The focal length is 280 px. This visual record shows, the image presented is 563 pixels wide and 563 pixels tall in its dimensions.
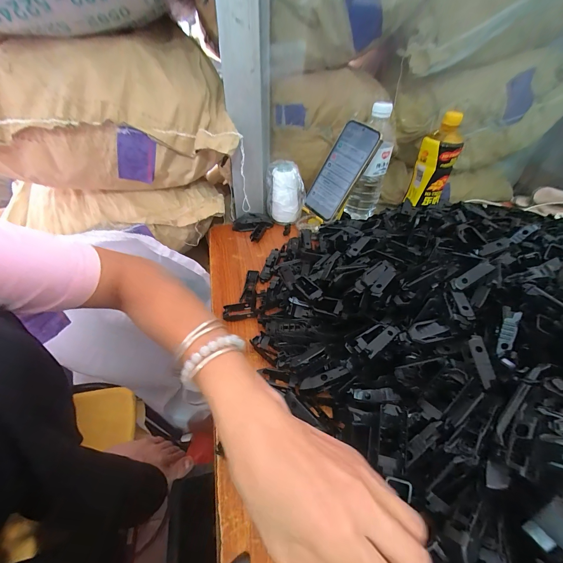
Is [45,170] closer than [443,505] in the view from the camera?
No

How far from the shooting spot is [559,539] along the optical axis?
0.159 metres

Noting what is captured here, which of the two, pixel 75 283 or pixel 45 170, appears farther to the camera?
pixel 45 170

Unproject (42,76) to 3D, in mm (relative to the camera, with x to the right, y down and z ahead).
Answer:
(-331, -284, 388)

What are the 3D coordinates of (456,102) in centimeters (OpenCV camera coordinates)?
(37.9, -38.6, 60.4)

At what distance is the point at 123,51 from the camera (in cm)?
42.2

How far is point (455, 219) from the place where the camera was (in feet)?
1.125

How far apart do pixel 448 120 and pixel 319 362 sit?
1.629 ft

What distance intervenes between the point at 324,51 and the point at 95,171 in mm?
465

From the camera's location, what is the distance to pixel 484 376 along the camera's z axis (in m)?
0.234

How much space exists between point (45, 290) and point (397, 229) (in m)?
0.370

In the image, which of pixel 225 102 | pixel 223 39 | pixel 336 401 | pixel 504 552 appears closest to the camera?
pixel 504 552

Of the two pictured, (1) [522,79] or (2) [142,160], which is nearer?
(2) [142,160]

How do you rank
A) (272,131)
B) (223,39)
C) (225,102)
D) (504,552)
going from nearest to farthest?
(504,552) < (223,39) < (225,102) < (272,131)

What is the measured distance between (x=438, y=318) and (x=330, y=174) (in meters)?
0.343

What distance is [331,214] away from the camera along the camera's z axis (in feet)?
1.686

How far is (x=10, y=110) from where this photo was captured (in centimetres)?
39.2

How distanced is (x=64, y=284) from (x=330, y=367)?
26.2 cm

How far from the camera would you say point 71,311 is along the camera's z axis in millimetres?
461

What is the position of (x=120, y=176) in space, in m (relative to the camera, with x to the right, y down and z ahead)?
(-0.280, -0.182, 0.487)

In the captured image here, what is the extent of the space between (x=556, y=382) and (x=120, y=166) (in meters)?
0.601

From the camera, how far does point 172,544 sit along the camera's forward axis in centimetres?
42.2

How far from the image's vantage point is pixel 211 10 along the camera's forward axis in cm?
42.6
